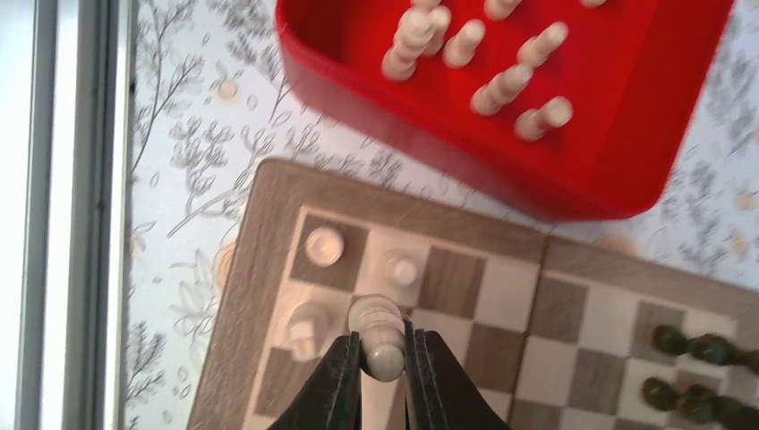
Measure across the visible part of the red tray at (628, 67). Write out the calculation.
Real span ≈ 17.5 cm
Edge pixels: (319, 110), (692, 110)
Apparent span = 692 - 319 = 373 px
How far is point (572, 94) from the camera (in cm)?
22.4
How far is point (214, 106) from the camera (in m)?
0.196
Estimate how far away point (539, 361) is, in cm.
18.9
